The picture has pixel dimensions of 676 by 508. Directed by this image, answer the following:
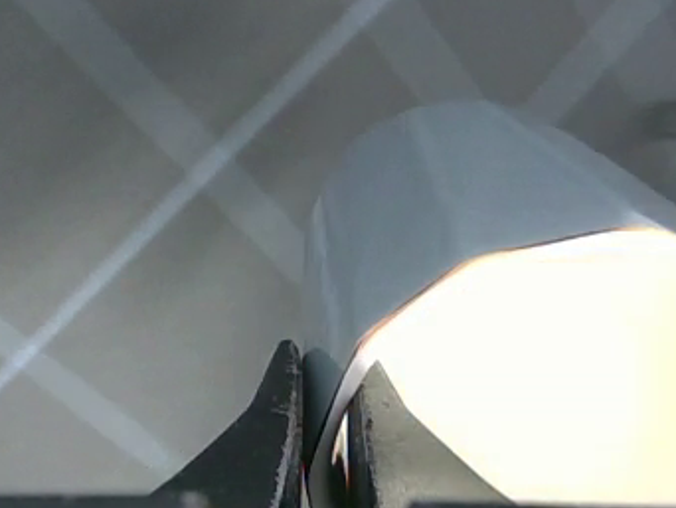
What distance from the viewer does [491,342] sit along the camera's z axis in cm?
16.4

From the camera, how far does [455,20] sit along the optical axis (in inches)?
15.39

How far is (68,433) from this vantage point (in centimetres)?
33.7

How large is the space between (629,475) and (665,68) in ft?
1.228

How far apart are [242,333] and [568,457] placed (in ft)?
0.752

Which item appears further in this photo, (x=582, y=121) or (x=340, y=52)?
(x=582, y=121)

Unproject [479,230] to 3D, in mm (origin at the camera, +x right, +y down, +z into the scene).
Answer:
(21, -4, 117)

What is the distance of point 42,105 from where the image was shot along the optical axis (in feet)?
1.021

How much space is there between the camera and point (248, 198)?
35.7 cm

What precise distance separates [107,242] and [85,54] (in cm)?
7.8

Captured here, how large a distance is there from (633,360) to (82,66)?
25.0 cm

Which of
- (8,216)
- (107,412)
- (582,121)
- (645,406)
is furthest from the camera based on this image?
(582,121)

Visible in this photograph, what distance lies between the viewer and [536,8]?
0.412 meters

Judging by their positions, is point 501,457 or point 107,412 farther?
point 107,412

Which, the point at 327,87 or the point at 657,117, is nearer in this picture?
the point at 327,87

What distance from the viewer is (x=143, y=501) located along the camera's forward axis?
0.111 feet

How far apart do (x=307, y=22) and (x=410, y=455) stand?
0.971 ft

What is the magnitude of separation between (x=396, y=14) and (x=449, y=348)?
250mm

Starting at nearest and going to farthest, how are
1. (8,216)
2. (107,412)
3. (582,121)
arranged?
(8,216), (107,412), (582,121)

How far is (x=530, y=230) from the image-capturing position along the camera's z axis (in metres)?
0.114

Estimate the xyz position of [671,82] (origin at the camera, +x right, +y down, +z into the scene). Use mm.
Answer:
(201, -104, 465)

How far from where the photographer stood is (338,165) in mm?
374

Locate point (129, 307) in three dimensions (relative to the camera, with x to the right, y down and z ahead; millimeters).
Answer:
(-91, 23, 340)
